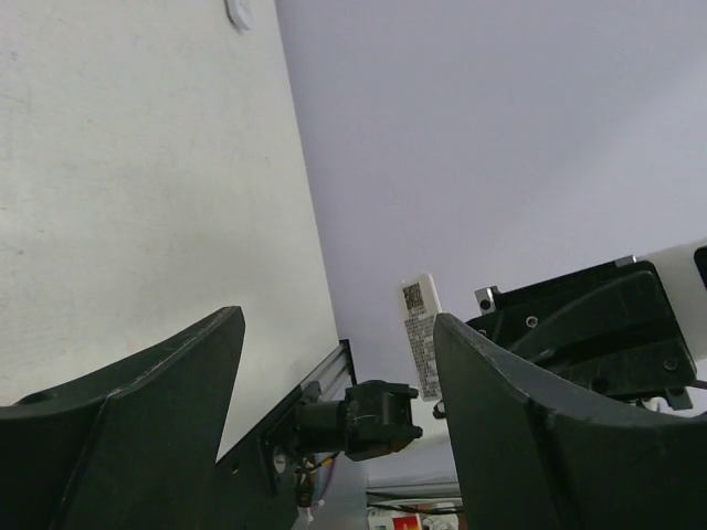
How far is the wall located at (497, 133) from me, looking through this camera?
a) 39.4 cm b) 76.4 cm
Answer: b
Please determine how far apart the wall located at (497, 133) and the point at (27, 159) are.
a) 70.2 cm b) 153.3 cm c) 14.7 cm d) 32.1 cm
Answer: a
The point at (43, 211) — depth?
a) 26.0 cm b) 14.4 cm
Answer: a
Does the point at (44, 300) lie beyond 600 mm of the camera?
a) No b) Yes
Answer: a
